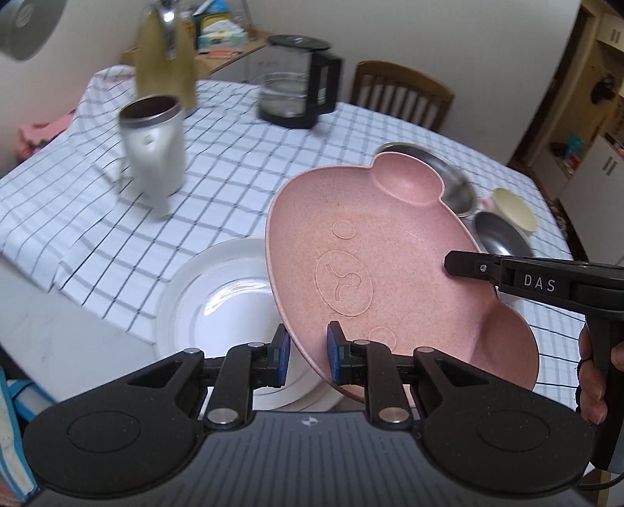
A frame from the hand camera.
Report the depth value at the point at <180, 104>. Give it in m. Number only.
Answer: 0.315
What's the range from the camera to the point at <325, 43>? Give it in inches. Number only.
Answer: 18.0
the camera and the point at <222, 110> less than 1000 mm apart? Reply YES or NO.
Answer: YES.
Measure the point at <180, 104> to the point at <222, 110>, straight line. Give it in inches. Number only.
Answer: 11.0
